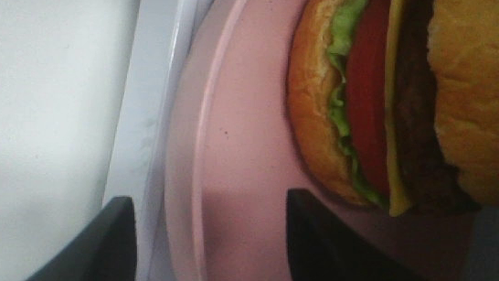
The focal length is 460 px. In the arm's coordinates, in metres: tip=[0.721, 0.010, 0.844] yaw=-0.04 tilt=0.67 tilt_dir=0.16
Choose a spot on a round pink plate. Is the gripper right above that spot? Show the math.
Round pink plate: at (234, 162)
Spot straight below the gripper: (115, 184)
Offset right in the image ≈ 0.044 m
Offset up in the image ≈ 0.003 m
Image right, in the arm's axes = (cos(yaw), sin(yaw)) = (cos(-0.04), sin(-0.04)) = (0.999, -0.040)
Image up, in the arm's axes = (-sin(yaw), cos(yaw)) = (0.040, 0.999)
Move = offset right × image right + offset up × image up = 0.044 × (0.999, -0.040) + 0.003 × (0.040, 0.999) = (0.044, 0.001) m
New position = tip + move = (0.721, 0.010) + (0.044, 0.001) = (0.765, 0.011) m
Distance to move = √(0.044² + 0.001²) = 0.044 m
Lined up (within 0.02 m)? 0.044 ≥ 0.02, so no
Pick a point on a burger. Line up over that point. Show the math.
Burger: at (394, 66)
Spot straight below the gripper: (115, 184)
Offset right in the image ≈ 0.077 m
Offset up in the image ≈ 0.042 m
Image right, in the arm's axes = (cos(yaw), sin(yaw)) = (cos(-0.04), sin(-0.04)) = (0.999, -0.040)
Image up, in the arm's axes = (-sin(yaw), cos(yaw)) = (0.040, 0.999)
Move = offset right × image right + offset up × image up = 0.077 × (0.999, -0.040) + 0.042 × (0.040, 0.999) = (0.079, 0.039) m
New position = tip + move = (0.721, 0.010) + (0.079, 0.039) = (0.800, 0.049) m
Distance to move = √(0.079² + 0.039²) = 0.088 m
Lined up before moving (within 0.02 m)? 0.088 ≥ 0.02, so no
